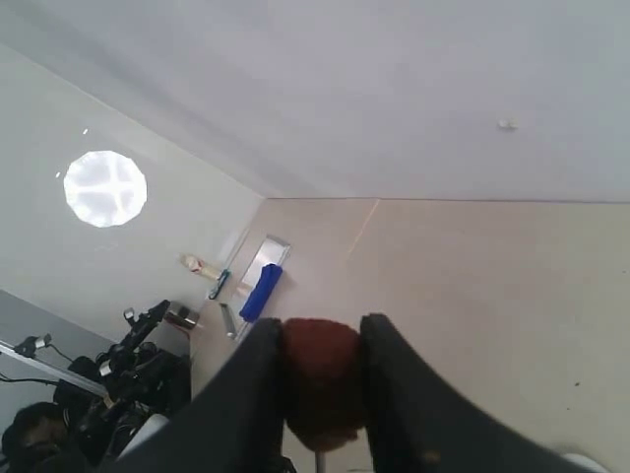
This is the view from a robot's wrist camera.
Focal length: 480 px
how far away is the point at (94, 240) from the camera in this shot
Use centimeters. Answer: around 194.1cm
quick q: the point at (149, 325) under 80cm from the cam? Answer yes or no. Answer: no
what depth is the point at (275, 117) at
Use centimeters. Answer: around 81.1cm
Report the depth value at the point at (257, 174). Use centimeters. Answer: around 157.2cm
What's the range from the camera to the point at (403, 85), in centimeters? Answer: around 44.1cm
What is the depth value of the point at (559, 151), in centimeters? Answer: around 40.1cm
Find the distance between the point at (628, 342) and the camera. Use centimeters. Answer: around 35.2cm
